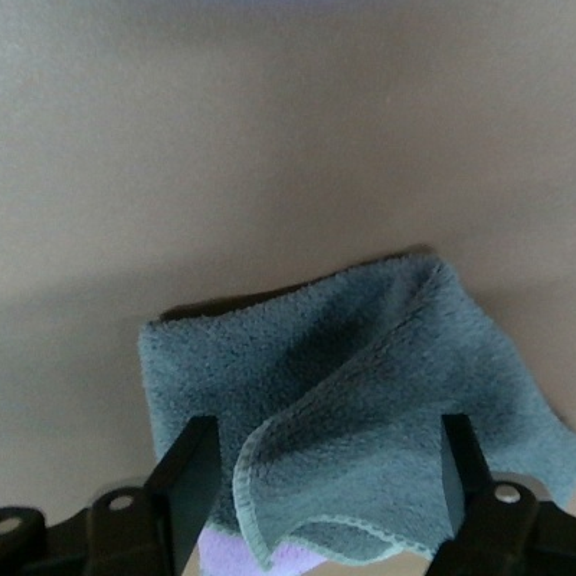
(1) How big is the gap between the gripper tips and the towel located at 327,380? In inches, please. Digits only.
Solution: 0.7
